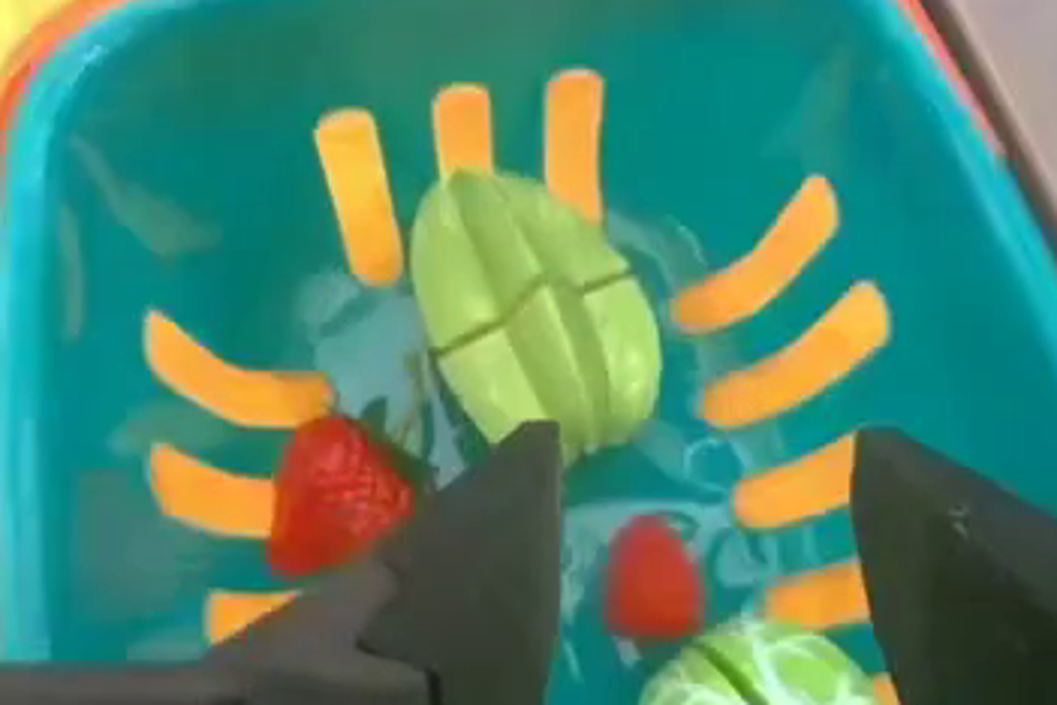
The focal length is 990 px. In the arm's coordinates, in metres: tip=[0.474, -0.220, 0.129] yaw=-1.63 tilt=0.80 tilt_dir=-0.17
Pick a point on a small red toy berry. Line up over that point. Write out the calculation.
Small red toy berry: at (651, 592)
Where the gripper would land: (587, 647)
Gap right in the picture ≈ 0.015 m
Gap up in the picture ≈ 0.012 m
Picture right, in the arm's axes = (cos(yaw), sin(yaw)) = (cos(-1.63), sin(-1.63)) = (-0.059, -0.998)
Picture up, in the arm's axes = (-sin(yaw), cos(yaw)) = (0.998, -0.059)
Move = gap right × picture right + gap up × picture up = 0.015 × (-0.059, -0.998) + 0.012 × (0.998, -0.059) = (0.011, -0.016) m
New position = tip + move = (0.474, -0.220) + (0.011, -0.016) = (0.485, -0.236) m
Distance to move = √(0.011² + (-0.016)²) = 0.019 m
Lined up before the move (within 0.02 m)? 0.019 < 0.02, so yes
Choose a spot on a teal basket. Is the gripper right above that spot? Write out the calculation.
Teal basket: at (664, 49)
Where the gripper would land: (587, 647)
Gap right in the picture ≈ 0.008 m
Gap up in the picture ≈ 0.112 m
Picture right, in the arm's axes = (cos(yaw), sin(yaw)) = (cos(-1.63), sin(-1.63)) = (-0.059, -0.998)
Picture up, in the arm's axes = (-sin(yaw), cos(yaw)) = (0.998, -0.059)
Move = gap right × picture right + gap up × picture up = 0.008 × (-0.059, -0.998) + 0.112 × (0.998, -0.059) = (0.111, -0.015) m
New position = tip + move = (0.474, -0.220) + (0.111, -0.015) = (0.585, -0.235) m
Distance to move = √(0.111² + (-0.015)²) = 0.112 m
Lined up (within 0.02 m)? 0.112 ≥ 0.02, so no
